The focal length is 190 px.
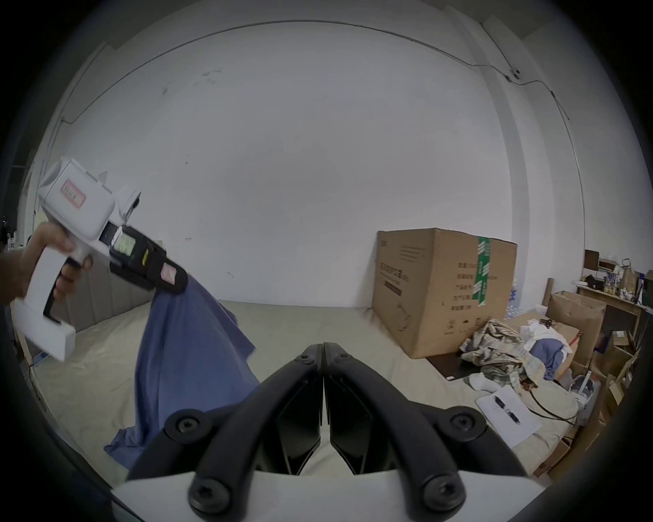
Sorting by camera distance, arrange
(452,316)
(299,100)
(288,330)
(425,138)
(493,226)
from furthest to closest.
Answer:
1. (493,226)
2. (425,138)
3. (299,100)
4. (288,330)
5. (452,316)

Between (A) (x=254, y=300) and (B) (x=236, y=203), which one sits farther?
(A) (x=254, y=300)

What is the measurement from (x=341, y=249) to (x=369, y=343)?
0.605m

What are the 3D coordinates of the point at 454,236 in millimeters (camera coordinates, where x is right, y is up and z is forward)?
(455, 89, 587)

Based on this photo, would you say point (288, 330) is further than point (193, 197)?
No

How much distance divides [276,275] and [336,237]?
1.437 feet

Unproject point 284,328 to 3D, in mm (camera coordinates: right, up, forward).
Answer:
(-199, -312, 855)

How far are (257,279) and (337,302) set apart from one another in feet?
1.744

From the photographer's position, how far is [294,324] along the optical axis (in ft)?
2.983

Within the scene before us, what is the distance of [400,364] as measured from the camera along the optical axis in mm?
607

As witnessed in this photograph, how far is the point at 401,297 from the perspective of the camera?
818 mm

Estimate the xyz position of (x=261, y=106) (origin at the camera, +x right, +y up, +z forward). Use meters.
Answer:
(-0.458, 1.086, 1.013)

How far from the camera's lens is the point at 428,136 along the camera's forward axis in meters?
1.118

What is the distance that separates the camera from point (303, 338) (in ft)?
2.533

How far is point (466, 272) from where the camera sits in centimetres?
60.5

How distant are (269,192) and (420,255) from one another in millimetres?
917

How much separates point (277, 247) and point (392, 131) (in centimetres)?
112.0

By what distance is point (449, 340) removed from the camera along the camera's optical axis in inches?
25.20

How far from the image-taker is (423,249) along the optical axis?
2.156 feet

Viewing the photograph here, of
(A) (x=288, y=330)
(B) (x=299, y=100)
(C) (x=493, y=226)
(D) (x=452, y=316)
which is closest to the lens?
(D) (x=452, y=316)

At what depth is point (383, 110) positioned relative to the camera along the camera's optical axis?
42.34 inches

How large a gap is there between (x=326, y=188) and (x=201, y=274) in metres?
0.999

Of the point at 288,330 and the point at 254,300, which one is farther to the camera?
the point at 254,300
